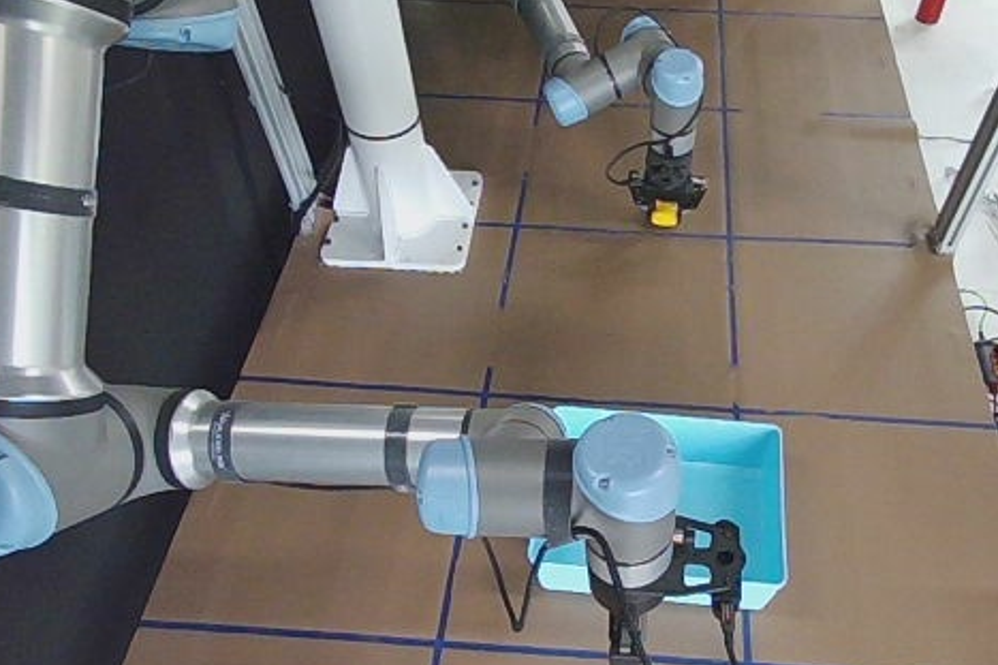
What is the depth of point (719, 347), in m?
1.312
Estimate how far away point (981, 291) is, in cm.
152.5
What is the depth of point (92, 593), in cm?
109.4
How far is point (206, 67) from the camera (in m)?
1.249
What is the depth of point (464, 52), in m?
1.818
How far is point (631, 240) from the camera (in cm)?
145.9
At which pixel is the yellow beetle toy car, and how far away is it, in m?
(665, 212), 1.458 m
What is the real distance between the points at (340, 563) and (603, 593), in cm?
54.2
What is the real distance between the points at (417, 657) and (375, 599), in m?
0.104
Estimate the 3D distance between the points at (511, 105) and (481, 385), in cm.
75.9
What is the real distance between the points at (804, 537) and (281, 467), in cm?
71.6
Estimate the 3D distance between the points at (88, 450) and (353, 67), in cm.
78.7
